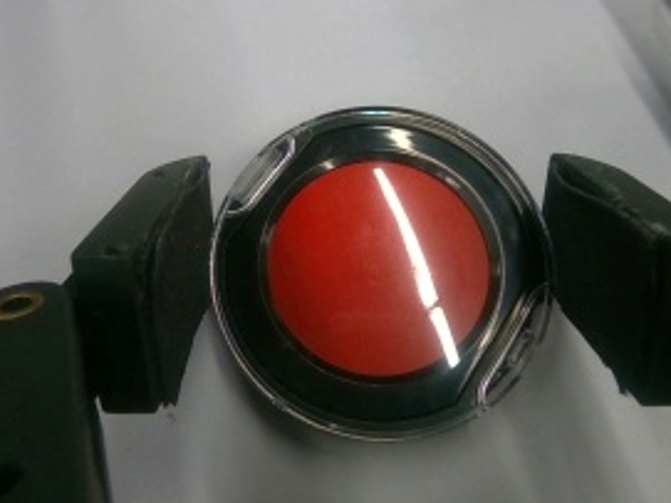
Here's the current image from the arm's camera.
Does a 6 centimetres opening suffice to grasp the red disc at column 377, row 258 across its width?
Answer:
yep
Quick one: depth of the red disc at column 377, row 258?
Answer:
It's roughly 0.089 metres from the lens.
